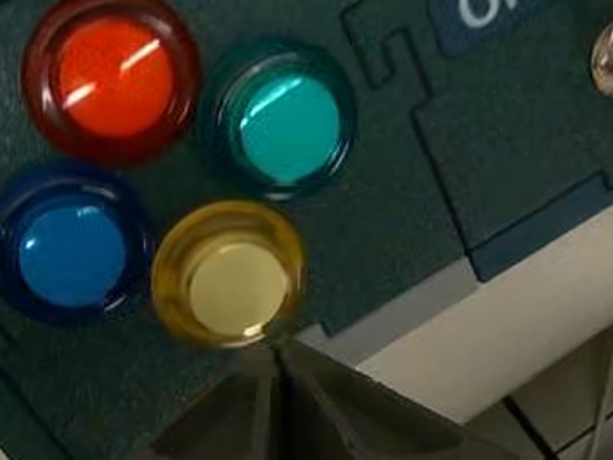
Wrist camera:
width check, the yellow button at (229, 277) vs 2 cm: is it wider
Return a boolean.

True

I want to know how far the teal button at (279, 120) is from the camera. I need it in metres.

Approximately 0.144 m.

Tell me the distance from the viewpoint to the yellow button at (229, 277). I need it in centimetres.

Approximately 15.3 cm.

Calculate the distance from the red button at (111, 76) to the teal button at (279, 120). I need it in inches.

Approximately 1.3 in.

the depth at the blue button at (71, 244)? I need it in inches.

Approximately 5.6 in.

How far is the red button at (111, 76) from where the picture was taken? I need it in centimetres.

Approximately 13.5 cm.

